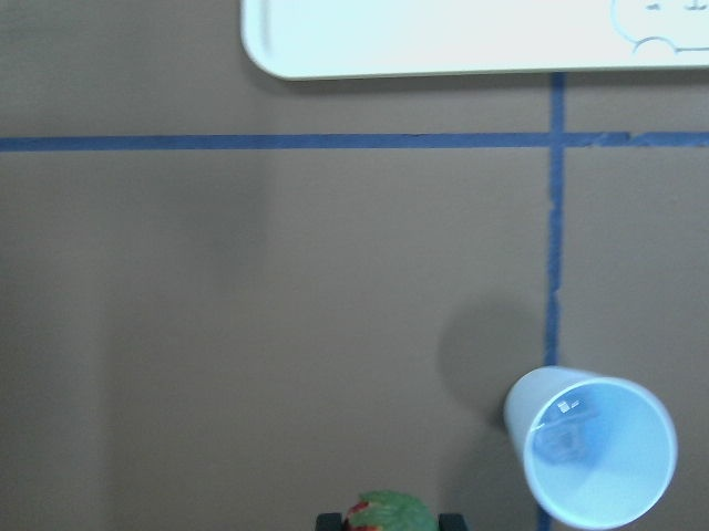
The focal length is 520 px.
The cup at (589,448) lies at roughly 0.306 m from the camera.
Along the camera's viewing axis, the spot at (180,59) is 0.330 m out.
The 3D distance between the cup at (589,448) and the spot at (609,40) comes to 0.253 m.
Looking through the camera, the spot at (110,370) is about 0.330 m away.
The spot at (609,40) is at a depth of 0.324 m.
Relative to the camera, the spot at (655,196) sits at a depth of 0.324 m.
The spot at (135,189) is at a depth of 0.330 m.
